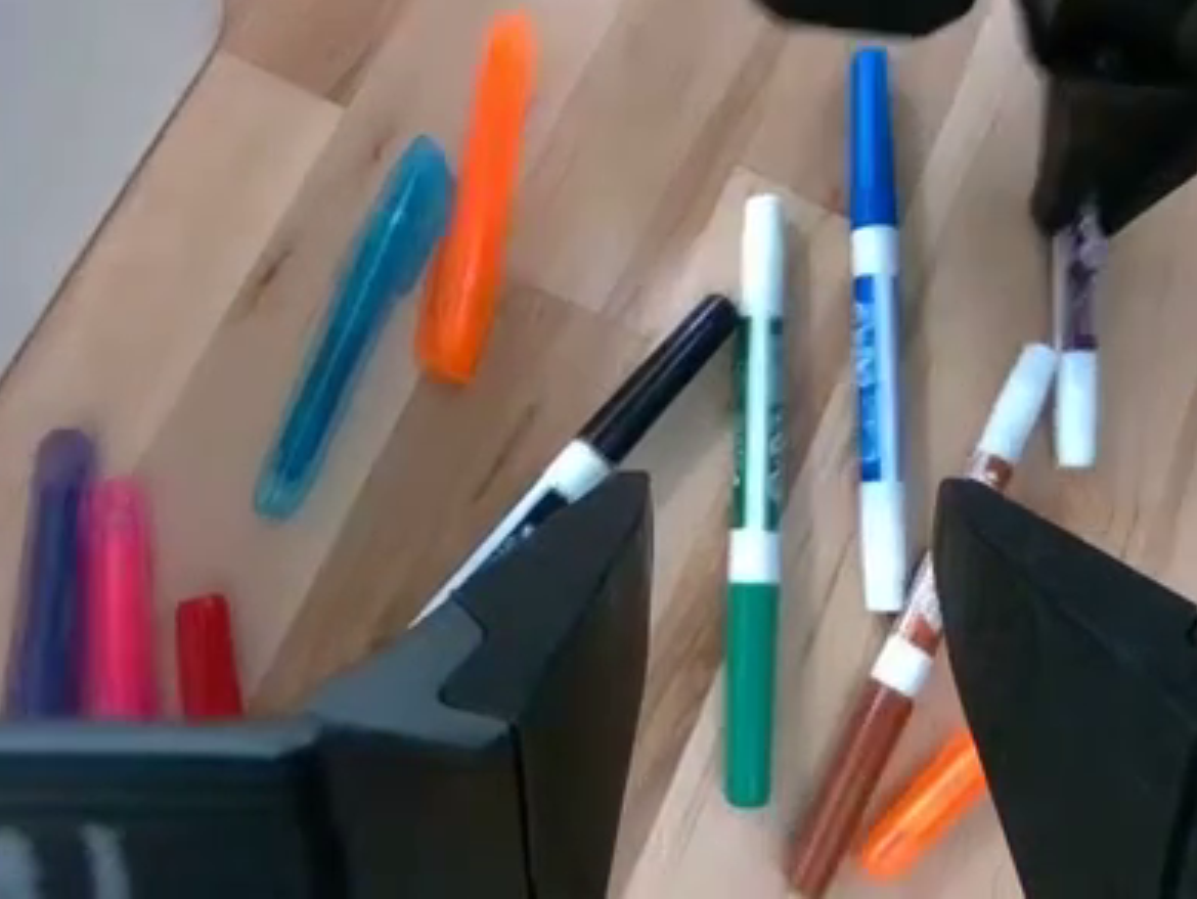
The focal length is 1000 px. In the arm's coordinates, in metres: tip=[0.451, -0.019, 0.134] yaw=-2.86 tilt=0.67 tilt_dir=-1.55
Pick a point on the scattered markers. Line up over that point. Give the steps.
Scattered markers: pixel (655, 378)
Spot straight below the gripper: (662, 594)
Gap right in the picture ≈ -0.004 m
Gap up in the picture ≈ 0.047 m
Picture right, in the arm's axes = (cos(yaw), sin(yaw)) = (cos(-2.86), sin(-2.86)) = (-0.961, -0.278)
Picture up, in the arm's axes = (-sin(yaw), cos(yaw)) = (0.278, -0.961)
Move = gap right × picture right + gap up × picture up = -0.004 × (-0.961, -0.278) + 0.047 × (0.278, -0.961) = (0.017, -0.044) m
New position = tip + move = (0.451, -0.019) + (0.017, -0.044) = (0.468, -0.063) m
Distance to move = √(0.017² + (-0.044)²) = 0.047 m
Lined up already (within 0.02 m)? 0.047 ≥ 0.02, so no
